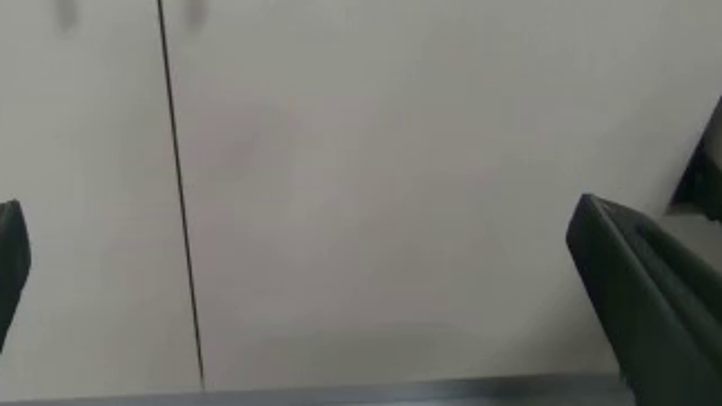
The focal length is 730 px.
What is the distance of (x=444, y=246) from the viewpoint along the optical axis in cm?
61.8

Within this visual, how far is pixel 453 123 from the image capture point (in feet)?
1.769

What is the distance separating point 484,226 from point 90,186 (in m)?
0.315

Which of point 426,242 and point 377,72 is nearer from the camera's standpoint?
point 377,72

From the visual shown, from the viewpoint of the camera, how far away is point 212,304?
24.03 inches

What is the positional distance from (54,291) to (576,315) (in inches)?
18.78

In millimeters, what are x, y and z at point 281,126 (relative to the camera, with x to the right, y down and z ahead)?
(-57, -54, 511)

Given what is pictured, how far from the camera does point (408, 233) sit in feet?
1.969

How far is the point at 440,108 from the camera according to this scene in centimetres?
52.8

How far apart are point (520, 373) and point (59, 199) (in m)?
0.488

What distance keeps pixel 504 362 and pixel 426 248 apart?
7.72 inches

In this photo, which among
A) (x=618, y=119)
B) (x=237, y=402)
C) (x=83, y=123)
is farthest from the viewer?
(x=237, y=402)

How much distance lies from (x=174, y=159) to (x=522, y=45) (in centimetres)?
24.8

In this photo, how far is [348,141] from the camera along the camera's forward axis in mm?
531

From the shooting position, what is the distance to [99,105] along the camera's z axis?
18.52 inches

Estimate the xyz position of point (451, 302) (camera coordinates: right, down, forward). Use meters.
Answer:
(0.078, 0.089, 0.667)

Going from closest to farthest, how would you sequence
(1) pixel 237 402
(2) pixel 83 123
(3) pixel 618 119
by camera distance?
(2) pixel 83 123 → (3) pixel 618 119 → (1) pixel 237 402

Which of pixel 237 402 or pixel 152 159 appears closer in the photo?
pixel 152 159

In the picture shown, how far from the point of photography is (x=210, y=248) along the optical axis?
0.568m

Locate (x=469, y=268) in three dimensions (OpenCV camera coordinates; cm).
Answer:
(9.0, 5.7, 64.2)

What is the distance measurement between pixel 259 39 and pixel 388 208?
0.180 metres

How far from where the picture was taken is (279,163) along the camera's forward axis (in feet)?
1.739

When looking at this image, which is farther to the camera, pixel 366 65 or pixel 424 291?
pixel 424 291
